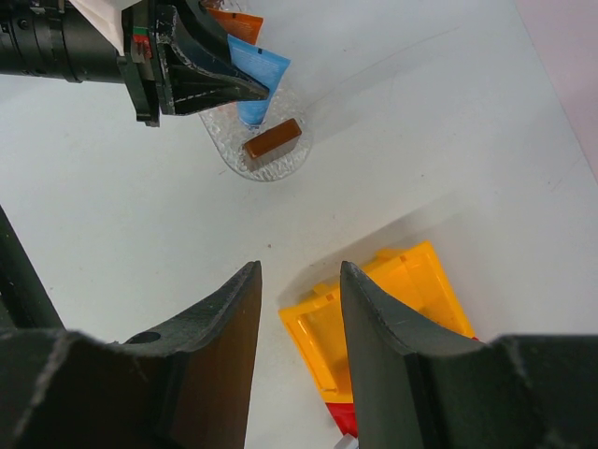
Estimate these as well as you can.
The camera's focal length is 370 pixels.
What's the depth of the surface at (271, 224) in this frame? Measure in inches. 17.5in, roughly.
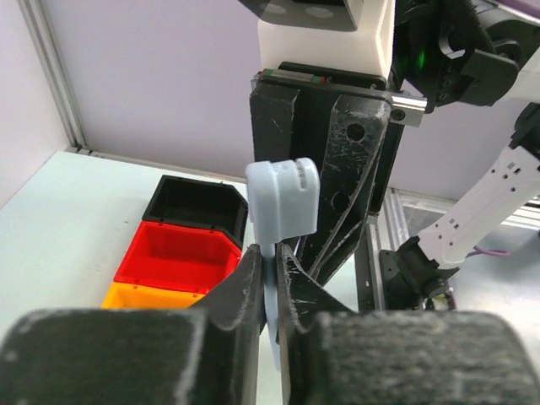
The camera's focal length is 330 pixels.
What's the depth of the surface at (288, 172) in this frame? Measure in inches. 4.3in, roughly.
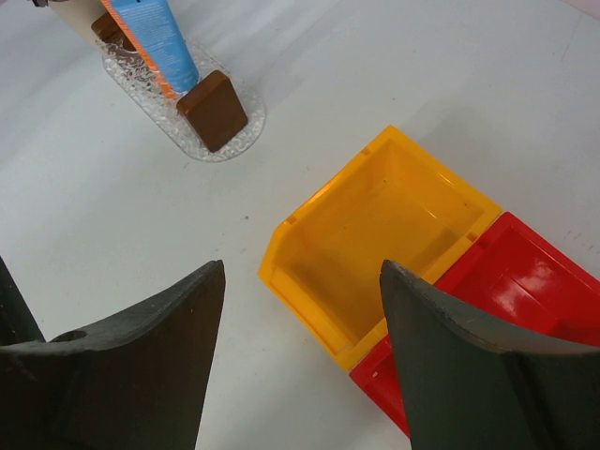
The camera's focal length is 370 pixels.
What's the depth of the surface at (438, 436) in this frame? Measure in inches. 3.5in, roughly.
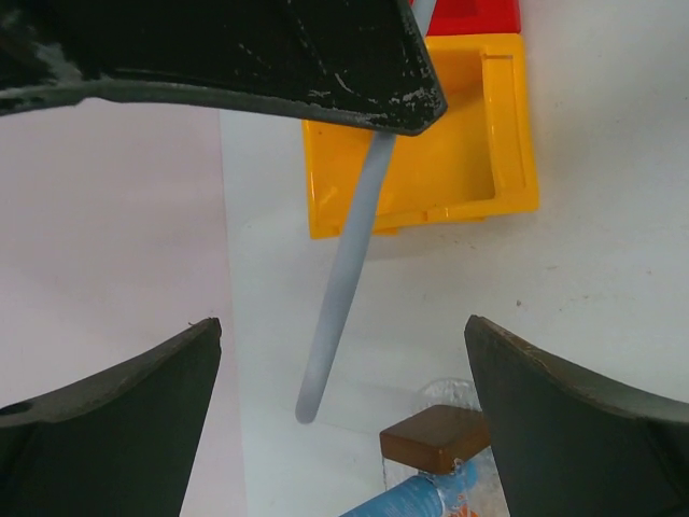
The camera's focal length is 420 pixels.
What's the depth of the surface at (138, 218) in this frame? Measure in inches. 21.8in, roughly.
